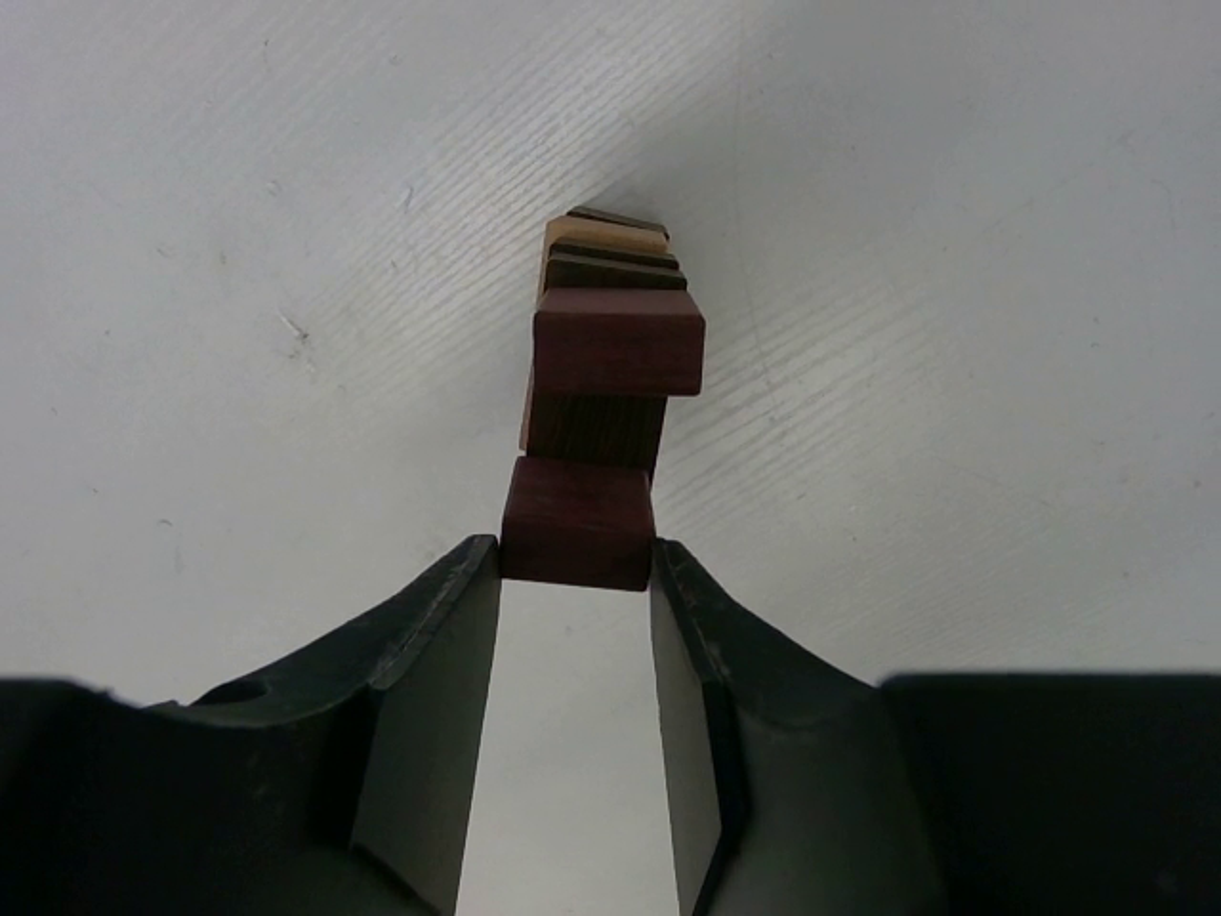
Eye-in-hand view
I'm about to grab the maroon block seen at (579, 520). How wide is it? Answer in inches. Around 1.1 inches across.
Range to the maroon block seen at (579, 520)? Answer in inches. About 5.7 inches.
